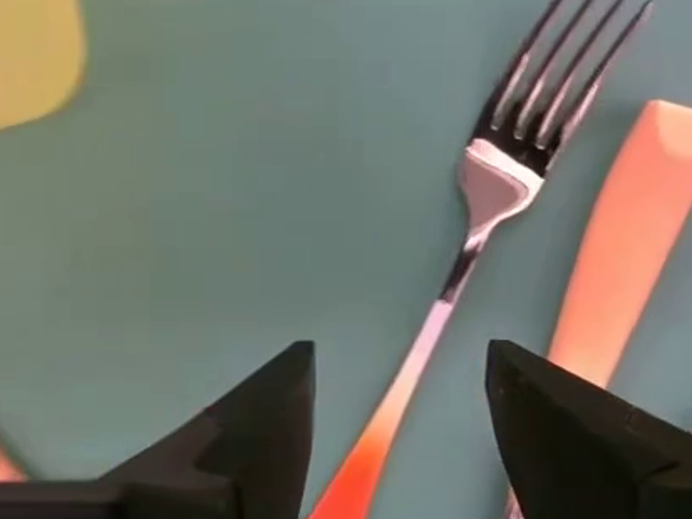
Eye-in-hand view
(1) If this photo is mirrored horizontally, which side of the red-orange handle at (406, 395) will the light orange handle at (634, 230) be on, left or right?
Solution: left
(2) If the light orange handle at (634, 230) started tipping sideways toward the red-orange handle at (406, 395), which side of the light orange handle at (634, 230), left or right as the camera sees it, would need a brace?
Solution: left
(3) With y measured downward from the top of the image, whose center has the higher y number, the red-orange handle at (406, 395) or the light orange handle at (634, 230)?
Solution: the red-orange handle
